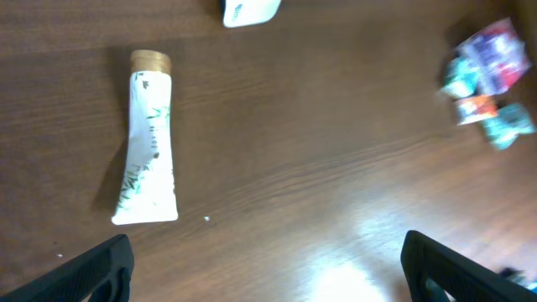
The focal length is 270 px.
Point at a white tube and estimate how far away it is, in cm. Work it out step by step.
Pixel: (146, 205)
Opposite edges: (144, 50), (144, 221)
Size in the image = 221 − 50 = 171 px
Physical size ≈ 20.9 cm
Depth = focal length × physical size ÷ size in the image = 270 × 20.9 ÷ 171 = 33.0 cm
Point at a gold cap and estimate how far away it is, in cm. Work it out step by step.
Pixel: (148, 59)
Opposite edges: (131, 60), (170, 62)
Size in the image = √((170 − 131)² + (62 − 60)²) = 39 px
Physical size ≈ 4.6 cm
Depth = focal length × physical size ÷ size in the image = 270 × 4.6 ÷ 39 = 31.8 cm
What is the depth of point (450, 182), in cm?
57.4
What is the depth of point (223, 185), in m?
0.394
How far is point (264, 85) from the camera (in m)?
0.438
